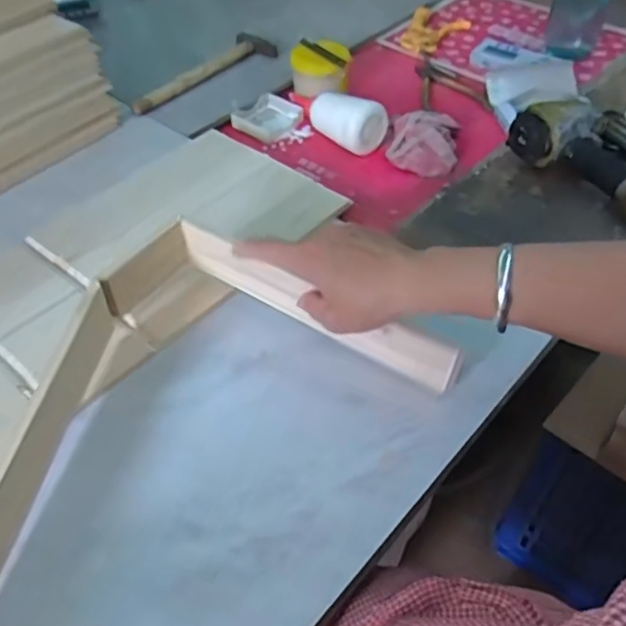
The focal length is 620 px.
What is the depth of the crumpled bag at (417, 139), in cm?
77.2
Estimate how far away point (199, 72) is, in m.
0.884
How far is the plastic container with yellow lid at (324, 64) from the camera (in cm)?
87.3
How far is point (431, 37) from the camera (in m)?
1.000
